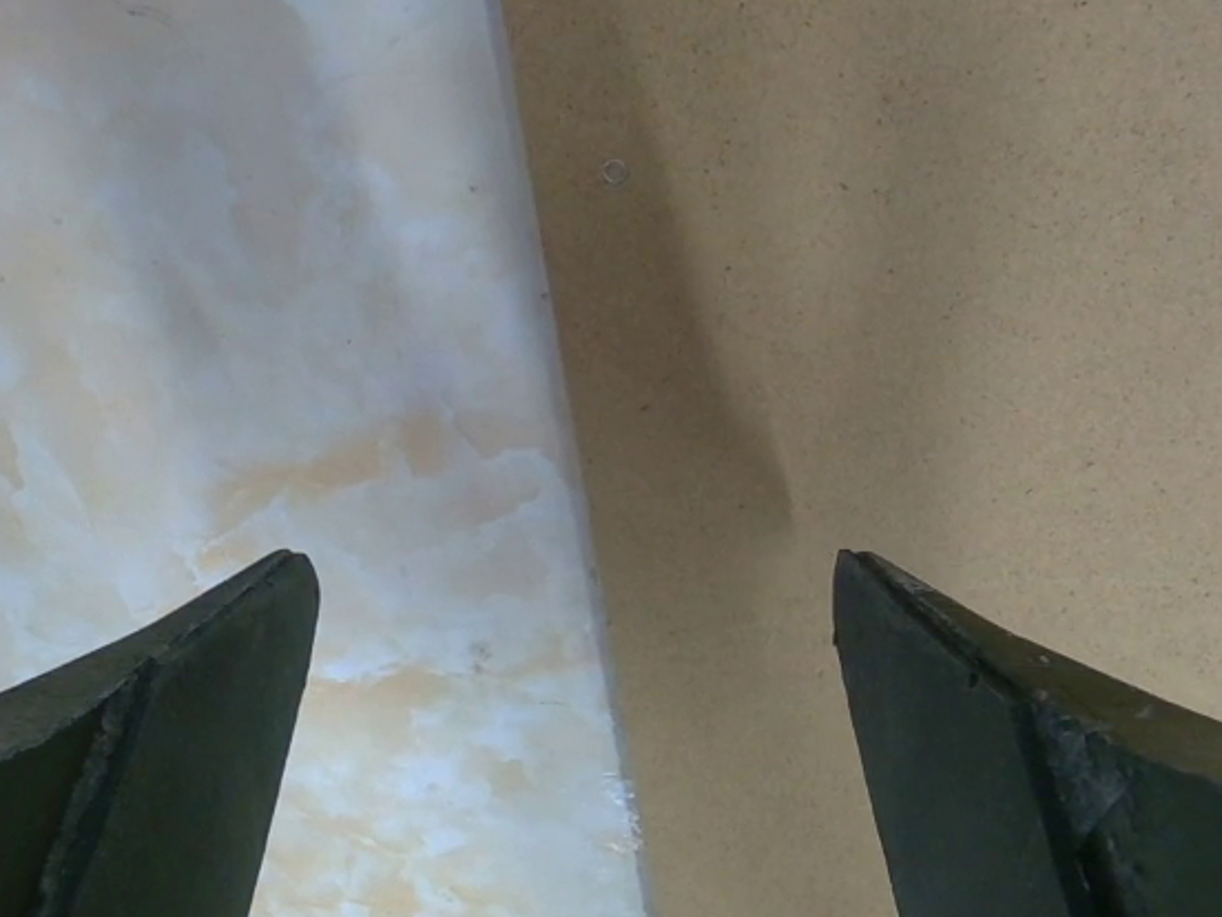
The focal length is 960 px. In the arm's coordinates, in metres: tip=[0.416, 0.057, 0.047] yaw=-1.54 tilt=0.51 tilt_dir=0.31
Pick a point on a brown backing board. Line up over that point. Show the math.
Brown backing board: at (1059, 244)
Spot straight below the gripper: (592, 501)
Offset right in the image ~ 0.070 m
Offset up in the image ~ 0.049 m
Image right, in the arm's axes = (cos(yaw), sin(yaw)) = (cos(-1.54), sin(-1.54)) = (0.031, -1.000)
Image up, in the arm's axes = (-sin(yaw), cos(yaw)) = (1.000, 0.031)
Move = offset right * image right + offset up * image up = 0.070 * (0.031, -1.000) + 0.049 * (1.000, 0.031) = (0.051, -0.068) m
Target = tip + move = (0.416, 0.057) + (0.051, -0.068) = (0.467, -0.011) m
Length of the move = sqrt(0.051**2 + (-0.068)**2) = 0.085 m
Lined up before moving (within 0.02 m)? 0.085 >= 0.02, so no
